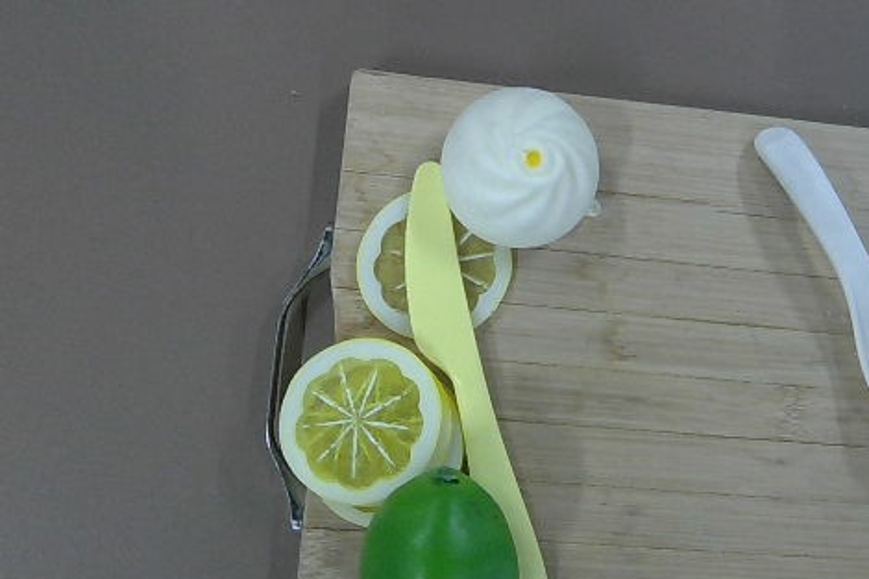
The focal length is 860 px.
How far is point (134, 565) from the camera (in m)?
0.327
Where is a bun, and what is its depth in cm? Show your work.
Position in the image: (518, 169)
Endpoints: (520, 87), (520, 248)
Size in the image = 248 − 87 = 161 px
Physical size ≈ 5.9 cm
Depth = focal length × physical size / size in the image = 860 × 5.9 / 161 = 31.5 cm
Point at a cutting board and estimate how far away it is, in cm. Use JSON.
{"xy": [681, 505], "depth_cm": 34.2}
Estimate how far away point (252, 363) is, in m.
0.338
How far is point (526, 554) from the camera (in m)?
0.325
